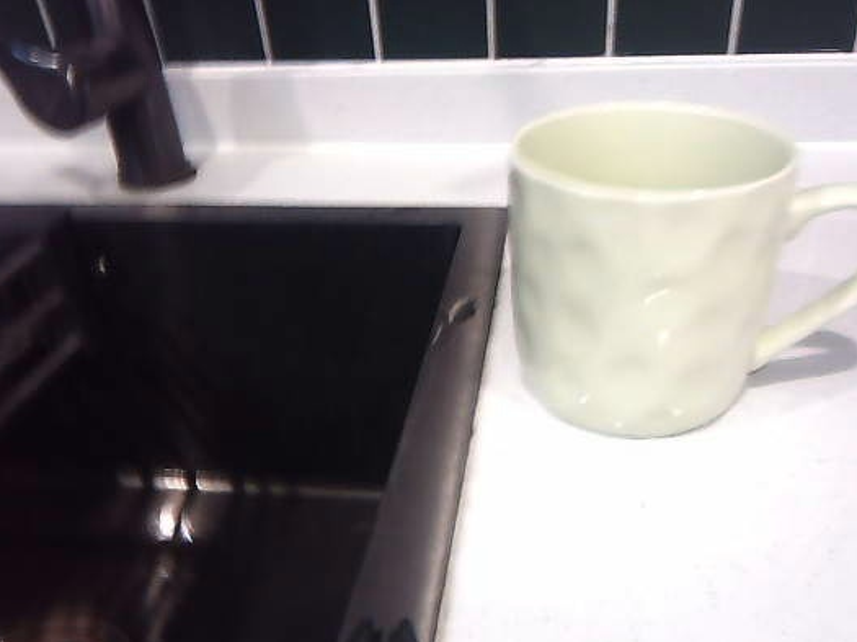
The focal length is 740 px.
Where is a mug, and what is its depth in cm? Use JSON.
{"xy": [652, 267], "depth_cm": 21.6}
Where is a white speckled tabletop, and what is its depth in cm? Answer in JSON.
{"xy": [717, 593], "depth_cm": 20.5}
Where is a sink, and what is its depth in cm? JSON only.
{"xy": [229, 383], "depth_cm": 47.9}
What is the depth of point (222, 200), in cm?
45.7
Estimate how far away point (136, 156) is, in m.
0.475
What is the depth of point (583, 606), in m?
0.203
